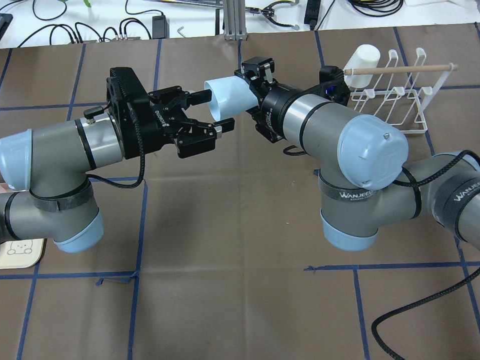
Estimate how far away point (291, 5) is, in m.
1.225
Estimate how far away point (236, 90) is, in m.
0.588
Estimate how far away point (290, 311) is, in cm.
74.5
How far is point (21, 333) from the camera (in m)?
0.762
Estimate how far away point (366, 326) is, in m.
0.724
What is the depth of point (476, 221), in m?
0.381
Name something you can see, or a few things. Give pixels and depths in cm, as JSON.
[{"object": "cream white ikea cup", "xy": [366, 56], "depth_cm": 81.6}, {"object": "reacher grabber tool", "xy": [267, 10], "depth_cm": 121.5}, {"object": "white cup drying rack", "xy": [417, 106], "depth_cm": 92.6}, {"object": "aluminium frame post", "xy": [235, 30], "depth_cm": 103.6}, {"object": "black power adapter", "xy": [312, 10], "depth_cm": 118.7}]
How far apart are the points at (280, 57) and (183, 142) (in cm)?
65.0
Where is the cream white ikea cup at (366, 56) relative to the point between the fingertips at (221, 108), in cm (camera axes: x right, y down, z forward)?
33.0, -16.9, 23.3
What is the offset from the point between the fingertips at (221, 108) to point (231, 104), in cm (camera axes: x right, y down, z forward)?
1.7, -0.8, 0.7
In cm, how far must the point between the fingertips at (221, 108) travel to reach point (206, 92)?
4.5
